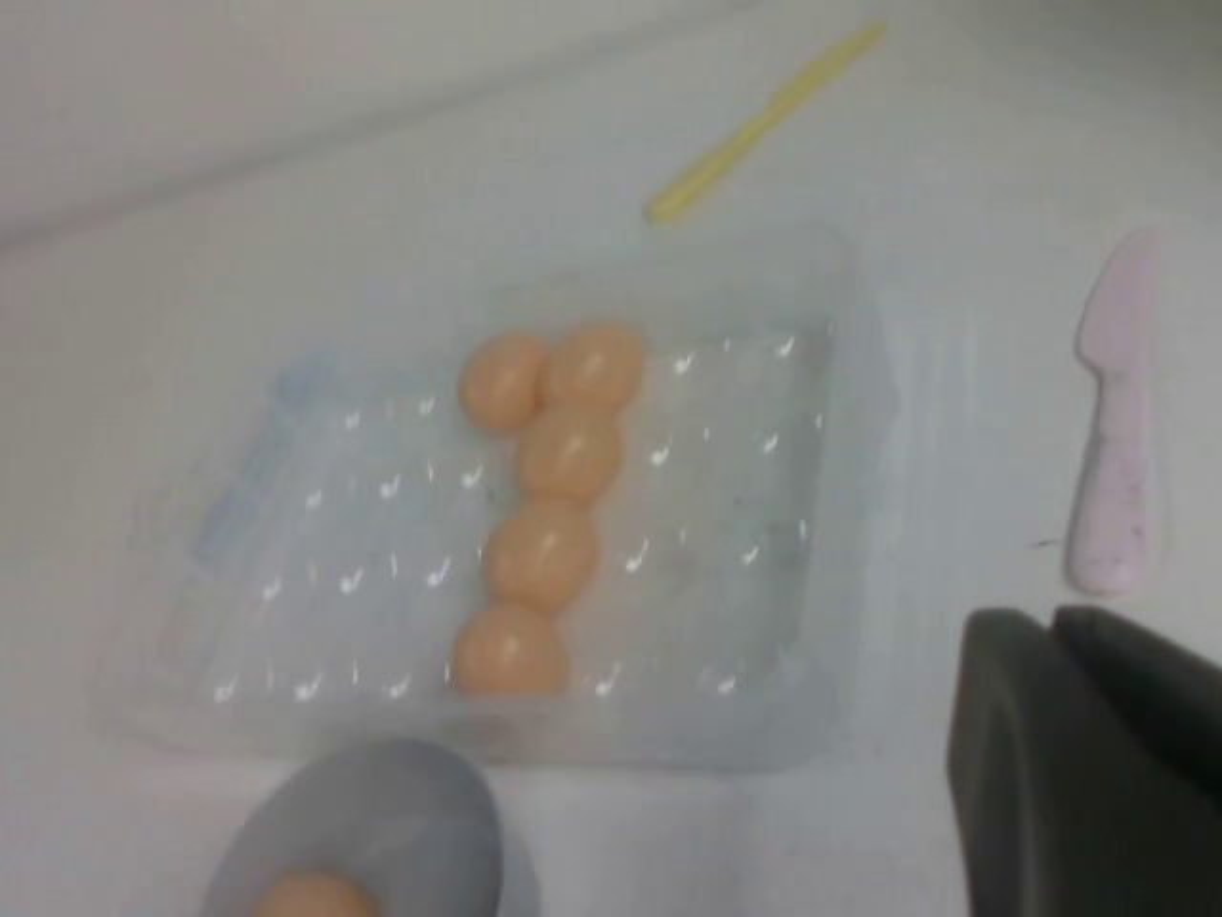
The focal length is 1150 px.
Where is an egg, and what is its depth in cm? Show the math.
Pixel: (545, 554)
Edge pixels: (489, 541), (593, 566)
Span in the image = √((593 − 489)² + (566 − 541)²) = 107 px
Physical span ≈ 4.3 cm
Distance = focal length × physical span / span in the image = 1150 × 4.3 / 107 = 46.2 cm
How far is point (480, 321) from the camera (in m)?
0.64
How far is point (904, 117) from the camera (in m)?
0.58
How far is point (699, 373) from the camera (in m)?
0.52
